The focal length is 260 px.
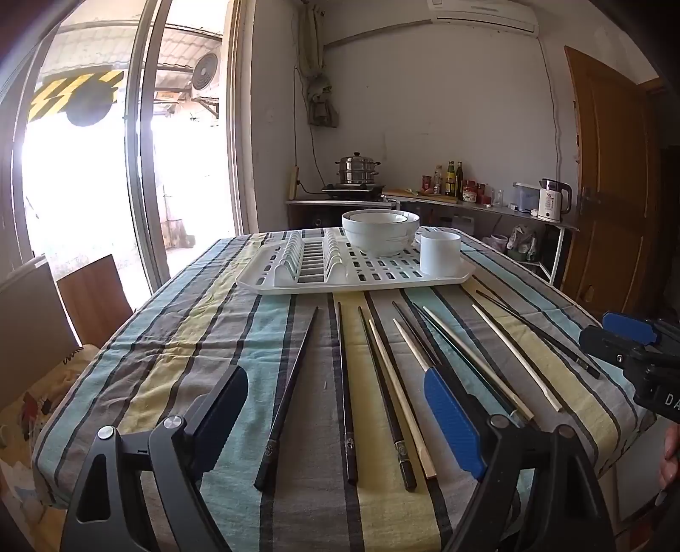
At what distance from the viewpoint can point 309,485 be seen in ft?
0.437

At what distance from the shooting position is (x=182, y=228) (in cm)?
270.4

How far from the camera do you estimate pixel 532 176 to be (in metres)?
1.275

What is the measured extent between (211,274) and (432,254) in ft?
1.313

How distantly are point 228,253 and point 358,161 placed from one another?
4.180 ft

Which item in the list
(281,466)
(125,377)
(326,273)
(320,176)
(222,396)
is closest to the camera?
(222,396)

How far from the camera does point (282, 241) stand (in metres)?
0.617

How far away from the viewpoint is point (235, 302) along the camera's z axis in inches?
14.16

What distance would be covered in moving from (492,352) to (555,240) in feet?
5.260

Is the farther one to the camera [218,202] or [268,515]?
[218,202]

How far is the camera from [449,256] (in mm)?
378

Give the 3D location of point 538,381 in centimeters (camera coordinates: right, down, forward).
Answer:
(19.8, 8.3, 19.0)

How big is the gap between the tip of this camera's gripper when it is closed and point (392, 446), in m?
0.084

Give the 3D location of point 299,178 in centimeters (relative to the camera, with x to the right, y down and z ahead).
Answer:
(-26.4, -84.2, 169.6)

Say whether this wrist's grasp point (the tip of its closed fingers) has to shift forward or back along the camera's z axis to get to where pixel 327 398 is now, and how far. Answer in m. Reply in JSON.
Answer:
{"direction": "forward", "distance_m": 0.072}

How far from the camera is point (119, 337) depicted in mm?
271

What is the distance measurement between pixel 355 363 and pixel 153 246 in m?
1.197

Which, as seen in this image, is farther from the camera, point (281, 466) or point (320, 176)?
point (320, 176)

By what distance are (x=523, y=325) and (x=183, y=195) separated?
3.241 metres

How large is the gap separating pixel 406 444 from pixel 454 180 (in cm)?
178.8

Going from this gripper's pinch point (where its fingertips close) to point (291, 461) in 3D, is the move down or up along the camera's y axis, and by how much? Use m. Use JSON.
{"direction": "down", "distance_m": 0.076}

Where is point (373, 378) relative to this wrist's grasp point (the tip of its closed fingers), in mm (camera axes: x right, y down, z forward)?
(32, 37, 91)

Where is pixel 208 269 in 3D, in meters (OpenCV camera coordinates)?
(-0.266, -0.057, 0.492)

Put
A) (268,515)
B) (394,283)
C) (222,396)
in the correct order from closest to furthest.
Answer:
(222,396) → (268,515) → (394,283)

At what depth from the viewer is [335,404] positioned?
19.7 centimetres

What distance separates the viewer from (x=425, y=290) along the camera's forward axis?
37.6 centimetres
